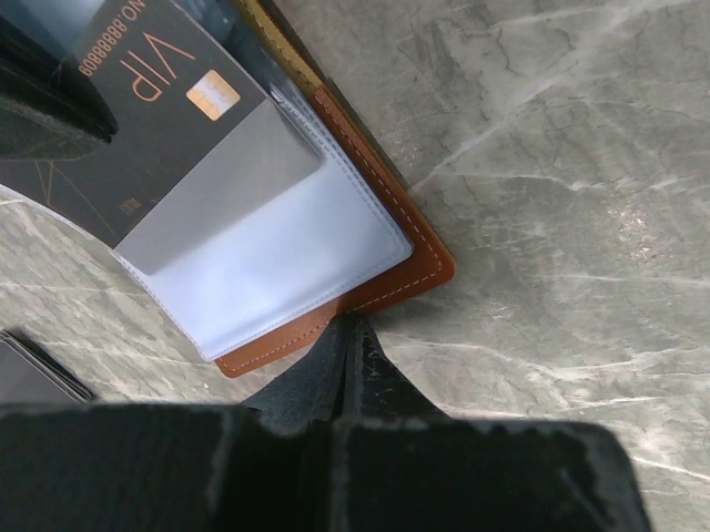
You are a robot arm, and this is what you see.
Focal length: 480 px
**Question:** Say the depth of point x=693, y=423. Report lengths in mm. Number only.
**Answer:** 128

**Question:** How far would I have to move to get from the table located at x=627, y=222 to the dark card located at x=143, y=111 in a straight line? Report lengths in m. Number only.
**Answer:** 0.116

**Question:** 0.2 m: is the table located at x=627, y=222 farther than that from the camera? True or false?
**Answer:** False.

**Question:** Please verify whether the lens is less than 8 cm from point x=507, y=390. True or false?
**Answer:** False.

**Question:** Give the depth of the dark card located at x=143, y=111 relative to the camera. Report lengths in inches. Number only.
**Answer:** 4.6

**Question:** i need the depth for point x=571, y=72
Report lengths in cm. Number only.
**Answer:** 9.2

